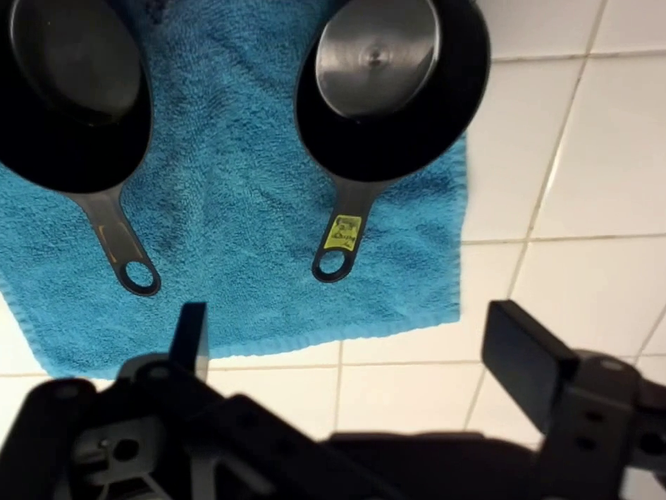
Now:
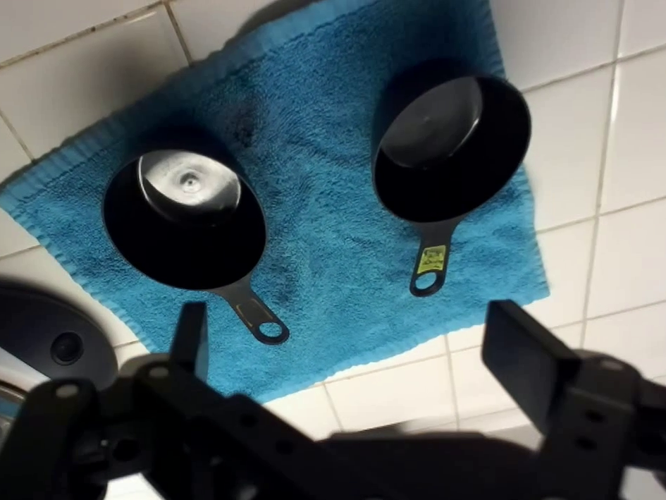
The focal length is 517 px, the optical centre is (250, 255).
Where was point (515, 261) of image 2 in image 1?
[432, 269]
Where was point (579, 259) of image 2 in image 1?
[498, 286]
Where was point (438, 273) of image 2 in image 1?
[346, 254]
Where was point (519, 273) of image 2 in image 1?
[433, 286]
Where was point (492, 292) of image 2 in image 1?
[400, 300]
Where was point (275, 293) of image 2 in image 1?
[158, 238]
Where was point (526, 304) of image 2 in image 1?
[434, 325]
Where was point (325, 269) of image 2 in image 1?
[223, 221]
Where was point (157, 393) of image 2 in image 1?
on the gripper
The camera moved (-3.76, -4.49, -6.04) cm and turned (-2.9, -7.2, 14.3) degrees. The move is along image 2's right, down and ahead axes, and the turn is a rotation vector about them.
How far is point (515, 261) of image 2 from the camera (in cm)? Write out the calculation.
Same point in image 1: (432, 269)
Lens distortion: small
Corrected for the turn = (432, 269) rotated by (2.9, 7.2, -14.3) degrees = (503, 187)
Parallax in y = 187 − 261 = -74 px
Pixels from centre = 187 − 255 = -68 px
Depth = (focal length × move down − pixels from centre × move ahead) ÷ parallax = (517 × (-4.49) − (-68) × (-6.04)) ÷ (-74) = (-2321.33 − 410.72) ÷ (-74) = -2732.05 ÷ (-74) = 36.9 cm
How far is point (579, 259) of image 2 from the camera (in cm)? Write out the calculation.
Same point in image 1: (498, 286)
Lens distortion: small
Corrected for the turn = (498, 286) rotated by (2.9, 7.2, -14.3) degrees = (580, 186)
Parallax in y = 186 − 259 = -73 px
Pixels from centre = 186 − 255 = -69 px
Depth = (focal length × move down − pixels from centre × move ahead) ÷ parallax = (517 × (-4.49) − (-69) × (-6.04)) ÷ (-73) = (-2321.33 − 416.76) ÷ (-73) = -2738.09 ÷ (-73) = 37.5 cm
